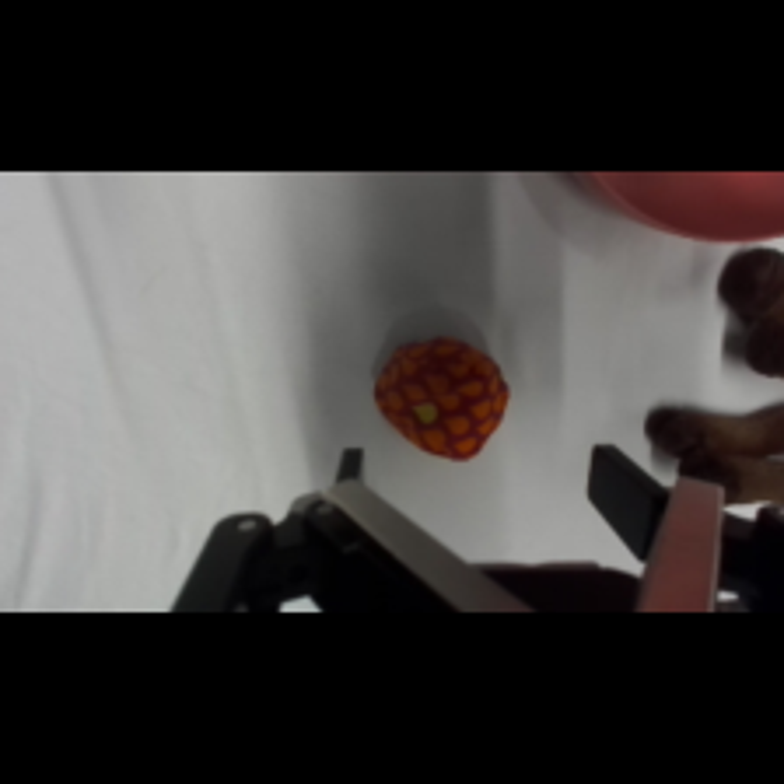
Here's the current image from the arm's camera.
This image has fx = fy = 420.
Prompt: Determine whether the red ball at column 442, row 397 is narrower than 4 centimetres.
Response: No.

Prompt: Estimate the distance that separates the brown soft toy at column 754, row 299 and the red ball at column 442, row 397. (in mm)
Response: approx 181 millimetres

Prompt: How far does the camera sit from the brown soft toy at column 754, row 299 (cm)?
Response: It's roughly 23.1 centimetres from the lens.

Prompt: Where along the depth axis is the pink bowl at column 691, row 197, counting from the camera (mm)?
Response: That's 217 millimetres.

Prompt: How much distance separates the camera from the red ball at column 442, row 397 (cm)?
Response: Roughly 21.7 centimetres from the viewpoint.

